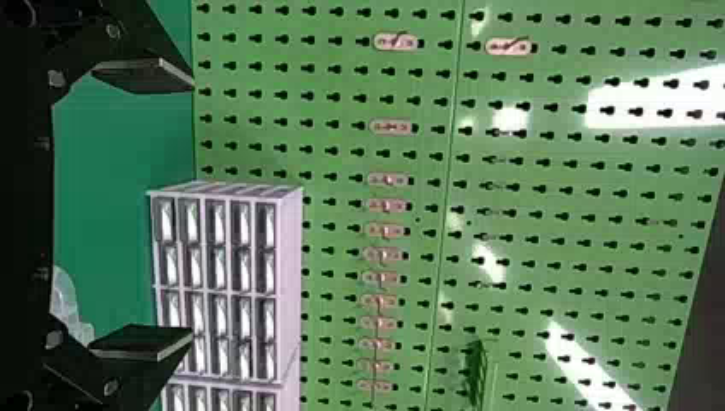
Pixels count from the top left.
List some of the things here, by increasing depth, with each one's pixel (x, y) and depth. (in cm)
1. clear plastic bag: [64, 305], 29.2 cm
2. green metal rack: [587, 156], 67.8 cm
3. green metal rack: [353, 107], 69.3 cm
4. green pegboard: [510, 204], 70.6 cm

